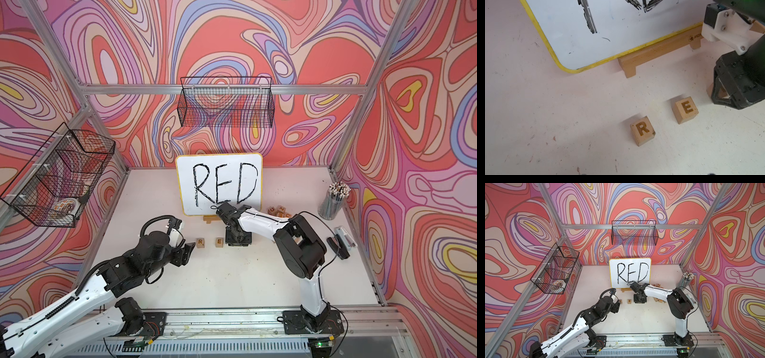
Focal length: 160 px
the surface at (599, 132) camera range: 26.9 cm.
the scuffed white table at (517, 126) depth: 28.5 cm.
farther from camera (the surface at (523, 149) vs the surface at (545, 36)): The surface at (523, 149).
